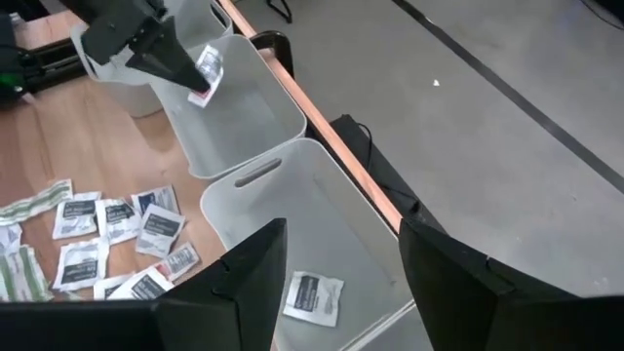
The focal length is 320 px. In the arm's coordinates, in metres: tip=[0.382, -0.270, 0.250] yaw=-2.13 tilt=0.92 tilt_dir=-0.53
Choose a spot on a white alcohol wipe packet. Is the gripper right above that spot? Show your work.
White alcohol wipe packet: at (315, 291)
Where the gripper would land: (335, 324)
Offset right in the picture ≈ -0.022 m
Offset up in the picture ≈ 0.033 m
Picture right, in the arm's axes = (cos(yaw), sin(yaw)) = (cos(-2.13), sin(-2.13)) = (-0.531, -0.848)
Picture up, in the arm's axes = (-sin(yaw), cos(yaw)) = (0.848, -0.531)
Move = offset right * picture right + offset up * picture up = -0.022 * (-0.531, -0.848) + 0.033 * (0.848, -0.531) = (0.040, 0.001) m
Target = tip + move = (0.382, -0.270) + (0.040, 0.001) = (0.422, -0.269) m
Distance to move = sqrt(0.040^2 + 0.001^2) = 0.040 m
Lined up (within 0.02 m)? 0.040 >= 0.02, so no
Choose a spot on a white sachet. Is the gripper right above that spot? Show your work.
White sachet: at (81, 269)
Where the gripper would land: (335, 324)
Offset right in the picture ≈ -0.284 m
Offset up in the picture ≈ 0.052 m
Picture right, in the arm's axes = (cos(yaw), sin(yaw)) = (cos(-2.13), sin(-2.13)) = (-0.531, -0.848)
Picture up, in the arm's axes = (-sin(yaw), cos(yaw)) = (0.848, -0.531)
Move = offset right * picture right + offset up * picture up = -0.284 * (-0.531, -0.848) + 0.052 * (0.848, -0.531) = (0.195, 0.213) m
Target = tip + move = (0.382, -0.270) + (0.195, 0.213) = (0.577, -0.057) m
Distance to move = sqrt(0.195^2 + 0.213^2) = 0.289 m
Lined up (within 0.02 m)? 0.289 >= 0.02, so no
